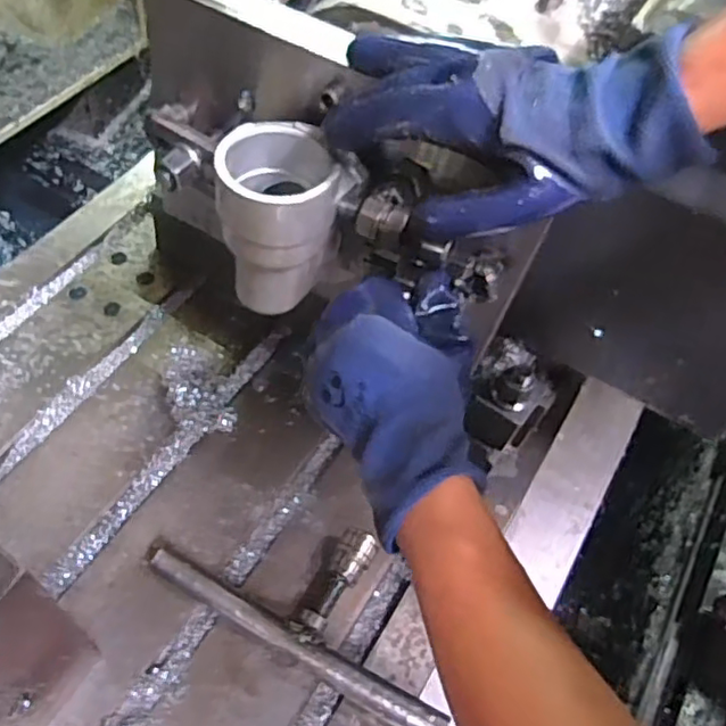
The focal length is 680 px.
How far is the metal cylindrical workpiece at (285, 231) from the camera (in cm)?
43.8
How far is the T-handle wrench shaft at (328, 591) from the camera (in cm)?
52.7
